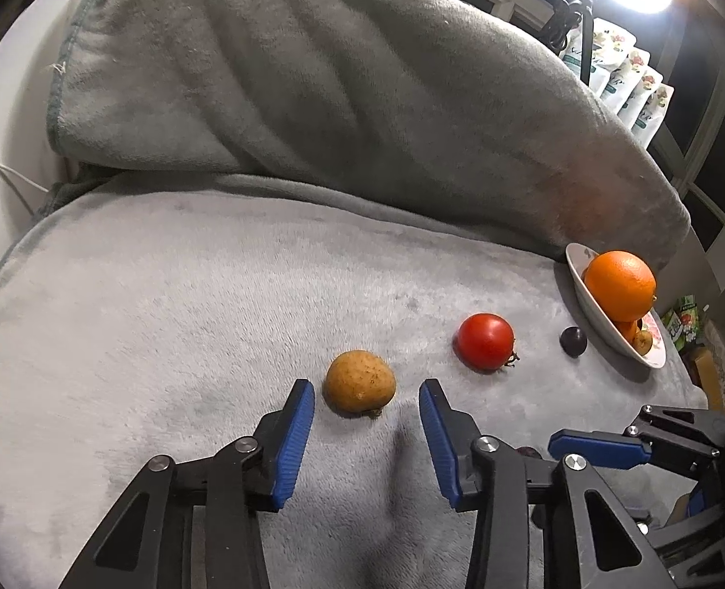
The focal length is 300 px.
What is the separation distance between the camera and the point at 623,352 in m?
0.208

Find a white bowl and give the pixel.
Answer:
[577,272]

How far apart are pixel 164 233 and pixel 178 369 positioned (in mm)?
99

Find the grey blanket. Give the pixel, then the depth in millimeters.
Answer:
[175, 326], 125 millimeters

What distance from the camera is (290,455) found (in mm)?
78

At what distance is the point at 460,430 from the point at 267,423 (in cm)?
6.1

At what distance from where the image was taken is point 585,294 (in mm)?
221

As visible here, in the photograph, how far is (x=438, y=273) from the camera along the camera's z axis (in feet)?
0.700

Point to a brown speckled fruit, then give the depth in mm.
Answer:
(359, 389), 115 mm

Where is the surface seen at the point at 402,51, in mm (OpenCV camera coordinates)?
(25, -159, 149)

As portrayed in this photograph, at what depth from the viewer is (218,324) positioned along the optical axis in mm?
134

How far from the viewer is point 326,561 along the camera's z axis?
3.09 inches

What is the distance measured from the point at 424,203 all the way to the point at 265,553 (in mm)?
261

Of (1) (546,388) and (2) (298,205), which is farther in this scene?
(2) (298,205)

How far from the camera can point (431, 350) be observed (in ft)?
0.534

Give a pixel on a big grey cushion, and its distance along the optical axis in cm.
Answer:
(323, 89), 16.7 cm

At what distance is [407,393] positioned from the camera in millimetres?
140

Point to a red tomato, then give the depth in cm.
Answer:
(485, 340), 15.1 cm

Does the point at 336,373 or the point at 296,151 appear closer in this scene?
the point at 336,373

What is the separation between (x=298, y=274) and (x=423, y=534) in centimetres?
14.8

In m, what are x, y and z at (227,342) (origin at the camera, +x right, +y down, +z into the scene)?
(-0.063, 0.022, 0.130)

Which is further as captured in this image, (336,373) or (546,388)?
(546,388)
